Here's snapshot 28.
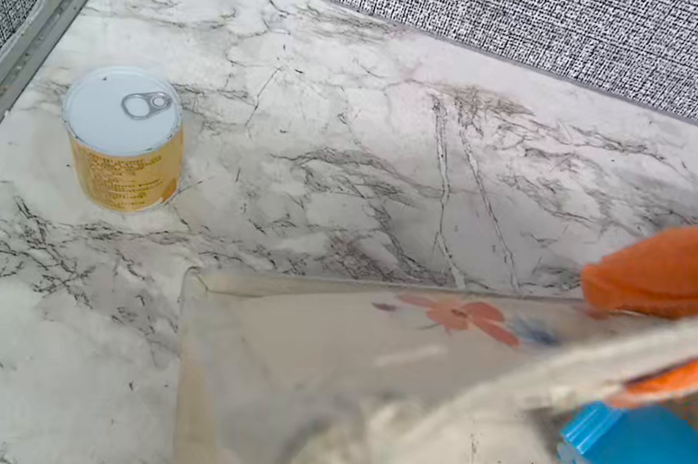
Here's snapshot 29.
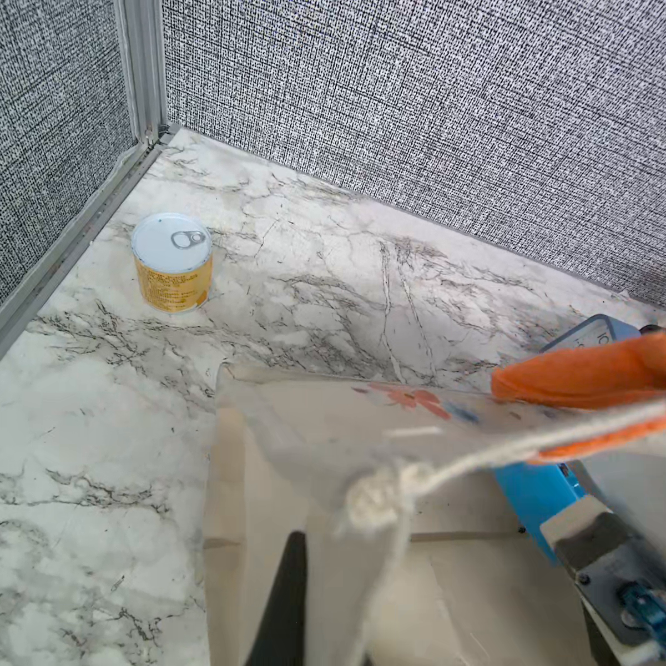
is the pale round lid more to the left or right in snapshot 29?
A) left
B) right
A) left
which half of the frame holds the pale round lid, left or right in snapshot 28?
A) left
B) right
A) left
